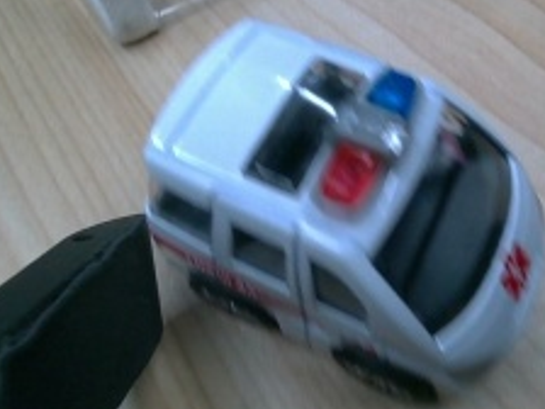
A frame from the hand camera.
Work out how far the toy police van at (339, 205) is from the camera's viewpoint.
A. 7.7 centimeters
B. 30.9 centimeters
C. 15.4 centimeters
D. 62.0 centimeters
A.

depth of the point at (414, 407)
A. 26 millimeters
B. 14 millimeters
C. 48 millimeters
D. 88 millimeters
D.

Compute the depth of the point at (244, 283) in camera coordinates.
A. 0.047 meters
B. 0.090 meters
B.

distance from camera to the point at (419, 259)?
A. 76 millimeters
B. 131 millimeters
A.

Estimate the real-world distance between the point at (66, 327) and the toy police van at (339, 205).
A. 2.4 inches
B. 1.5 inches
B.

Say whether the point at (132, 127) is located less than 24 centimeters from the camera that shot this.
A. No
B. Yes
B.

